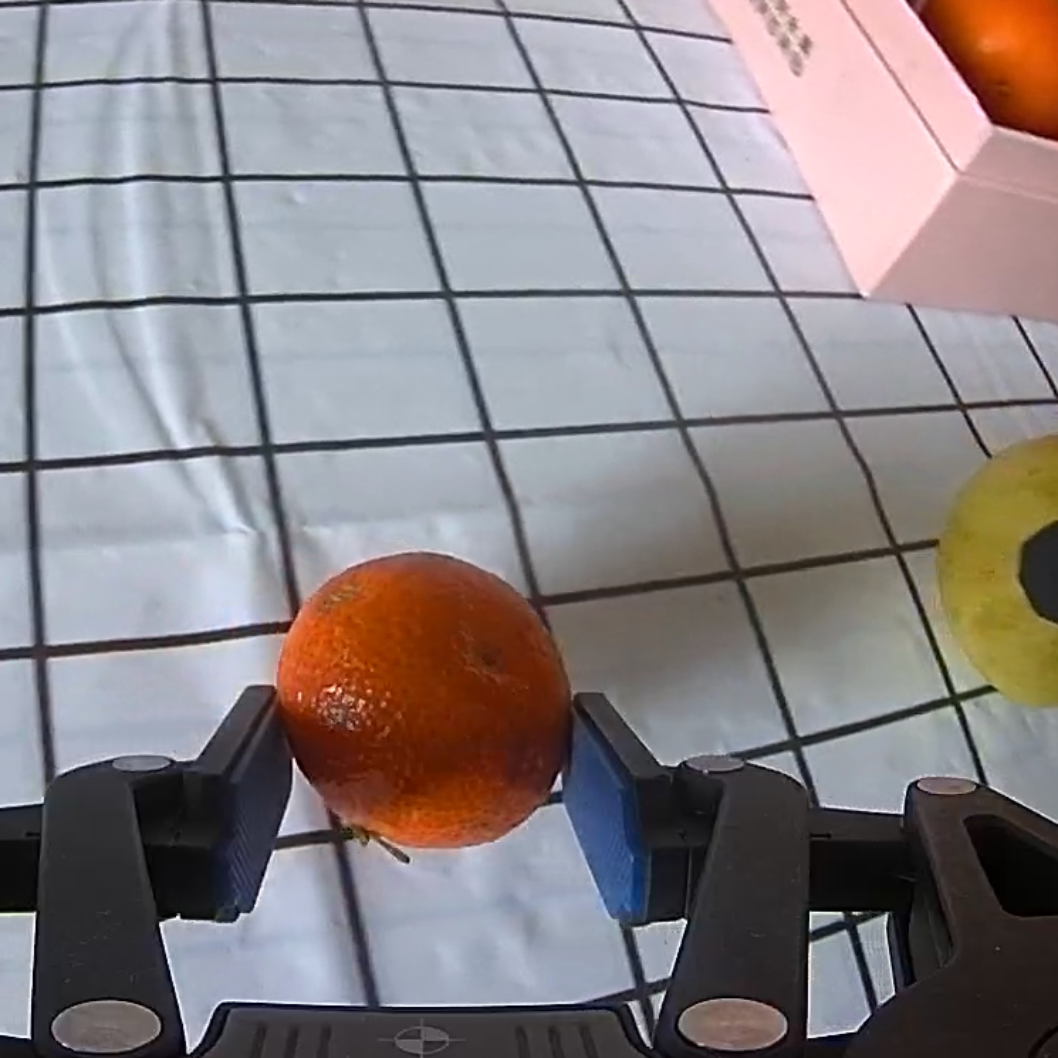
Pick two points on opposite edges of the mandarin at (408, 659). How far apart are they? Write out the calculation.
Real size ≈ 4.2 cm
Edge pixels: (366, 561), (486, 843)
Size in the image = √((486 − 366)² + (843 − 561)²) = 306 px
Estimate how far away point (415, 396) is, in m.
0.23
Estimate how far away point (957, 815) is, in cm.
8.4
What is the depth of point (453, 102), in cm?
28.7
